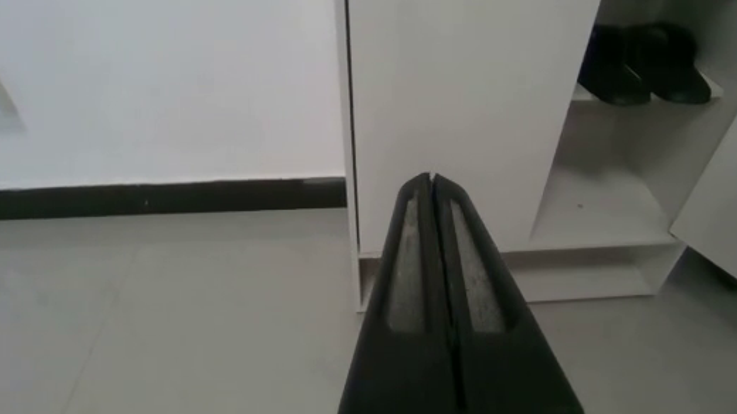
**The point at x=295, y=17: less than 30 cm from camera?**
No

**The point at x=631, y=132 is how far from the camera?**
Roughly 83.4 cm

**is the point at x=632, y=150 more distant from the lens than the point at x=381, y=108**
Yes

